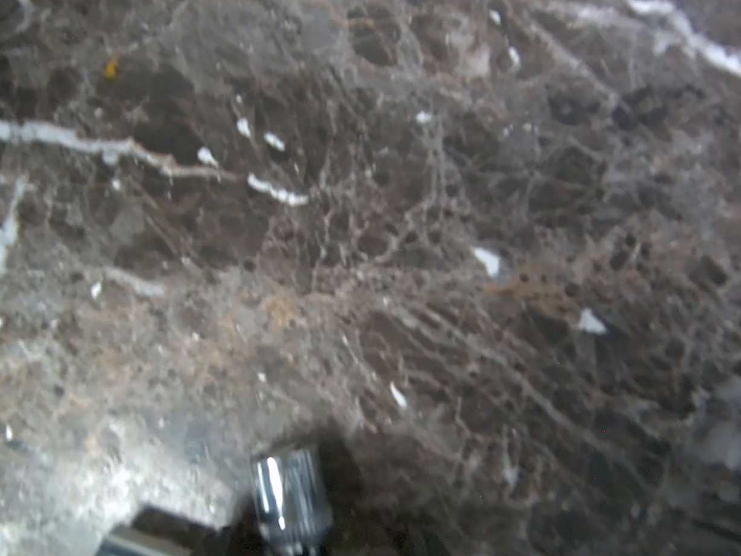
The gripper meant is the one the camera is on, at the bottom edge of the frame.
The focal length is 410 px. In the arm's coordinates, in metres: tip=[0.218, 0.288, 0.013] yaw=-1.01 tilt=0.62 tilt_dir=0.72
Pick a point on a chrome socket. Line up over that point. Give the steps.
Chrome socket: pixel (290, 499)
Spot straight below the gripper: (315, 546)
Offset right in the image ≈ -0.004 m
Offset up in the image ≈ 0.012 m
Image right, in the arm's axes = (cos(yaw), sin(yaw)) = (cos(-1.01), sin(-1.01)) = (0.532, -0.847)
Image up, in the arm's axes = (-sin(yaw), cos(yaw)) = (0.847, 0.532)
Move = offset right × image right + offset up × image up = -0.004 × (0.532, -0.847) + 0.012 × (0.847, 0.532) = (0.008, 0.010) m
Goal = tip + move = (0.218, 0.288) + (0.008, 0.010) = (0.226, 0.298) m
Distance to move = √(0.008² + 0.010²) = 0.013 m
Lined up before the move (within 0.02 m)? 0.013 < 0.02, so yes
